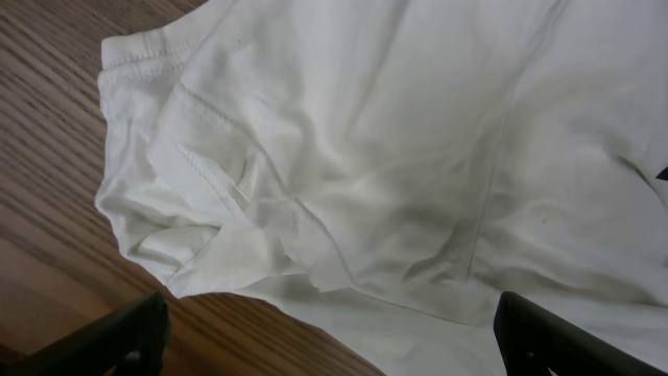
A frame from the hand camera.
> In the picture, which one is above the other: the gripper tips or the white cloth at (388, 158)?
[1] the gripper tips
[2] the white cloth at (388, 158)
[2] the white cloth at (388, 158)
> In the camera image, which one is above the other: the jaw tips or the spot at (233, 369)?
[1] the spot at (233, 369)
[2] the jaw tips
[2] the jaw tips
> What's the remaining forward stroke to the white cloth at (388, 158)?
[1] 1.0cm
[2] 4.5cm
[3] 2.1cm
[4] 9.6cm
[4] 9.6cm
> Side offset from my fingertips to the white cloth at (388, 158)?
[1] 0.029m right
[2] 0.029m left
[1] 0.029m right
